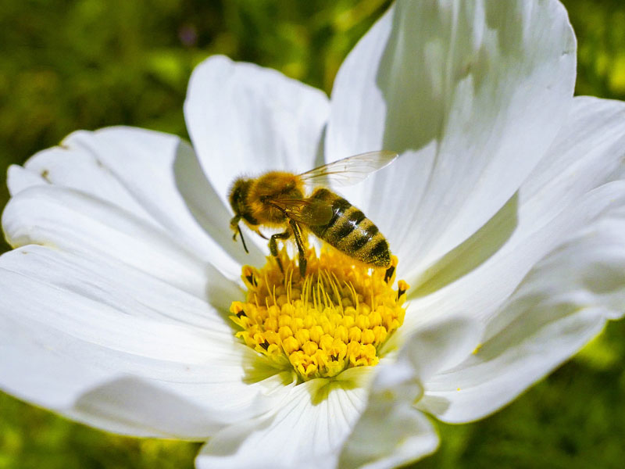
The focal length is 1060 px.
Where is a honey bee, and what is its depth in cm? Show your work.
Location: (313, 209)
Edges: (229, 199), (374, 224)
Size in the image = √((374 - 229)² + (224 - 199)²) = 147 px
Physical size ≈ 1.1 cm
Depth = focal length · physical size / size in the image = 1060 · 1.1 / 147 = 7.9 cm
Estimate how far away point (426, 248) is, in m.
0.083
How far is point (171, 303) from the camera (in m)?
0.082
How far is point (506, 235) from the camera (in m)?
0.078
